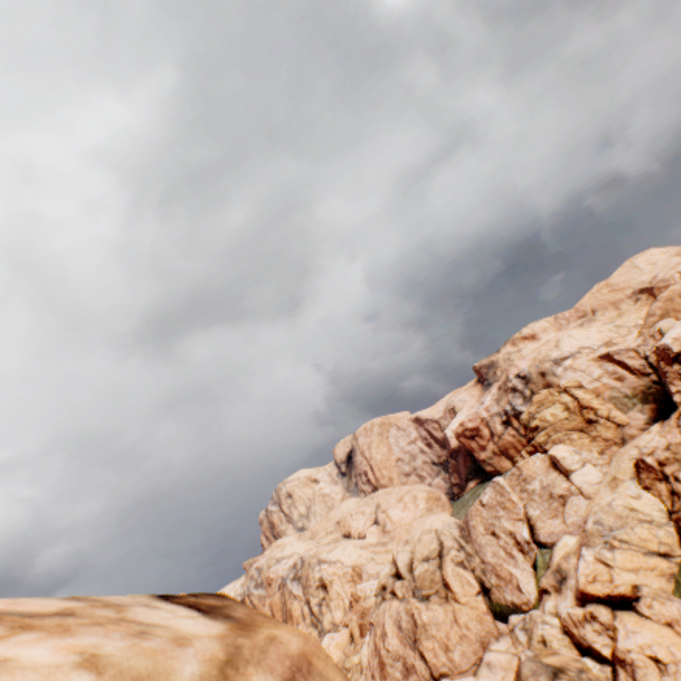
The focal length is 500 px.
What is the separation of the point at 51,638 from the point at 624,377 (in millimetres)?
44642

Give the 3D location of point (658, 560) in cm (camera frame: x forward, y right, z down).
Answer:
(2764, 1722, 1205)

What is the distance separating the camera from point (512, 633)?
31502 millimetres

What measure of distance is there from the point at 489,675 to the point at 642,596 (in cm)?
1032

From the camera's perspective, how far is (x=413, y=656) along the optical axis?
34904 millimetres

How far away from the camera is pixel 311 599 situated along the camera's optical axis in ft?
257

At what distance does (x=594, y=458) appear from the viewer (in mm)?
37158

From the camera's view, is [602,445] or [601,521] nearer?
[601,521]

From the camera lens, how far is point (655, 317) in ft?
128

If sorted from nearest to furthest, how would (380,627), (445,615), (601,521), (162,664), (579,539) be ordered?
(162,664), (601,521), (579,539), (445,615), (380,627)

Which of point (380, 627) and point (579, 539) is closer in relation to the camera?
point (579, 539)

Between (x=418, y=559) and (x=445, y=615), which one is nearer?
(x=445, y=615)

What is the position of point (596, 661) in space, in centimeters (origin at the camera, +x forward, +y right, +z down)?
(2740, 1384, 1752)

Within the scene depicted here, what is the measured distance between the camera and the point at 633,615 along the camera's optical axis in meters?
26.9

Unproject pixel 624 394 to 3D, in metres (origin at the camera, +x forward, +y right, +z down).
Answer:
(39.59, 21.97, 4.32)

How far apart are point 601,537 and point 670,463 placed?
20.6 feet

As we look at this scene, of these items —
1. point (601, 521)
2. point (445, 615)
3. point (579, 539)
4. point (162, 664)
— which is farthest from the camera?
point (445, 615)

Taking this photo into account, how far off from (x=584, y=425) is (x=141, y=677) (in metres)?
44.3

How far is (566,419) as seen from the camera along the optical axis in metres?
40.9

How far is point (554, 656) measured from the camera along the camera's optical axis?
1092 inches

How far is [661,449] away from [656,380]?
313 inches

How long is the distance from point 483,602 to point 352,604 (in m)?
37.9

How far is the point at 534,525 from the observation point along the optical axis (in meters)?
37.1
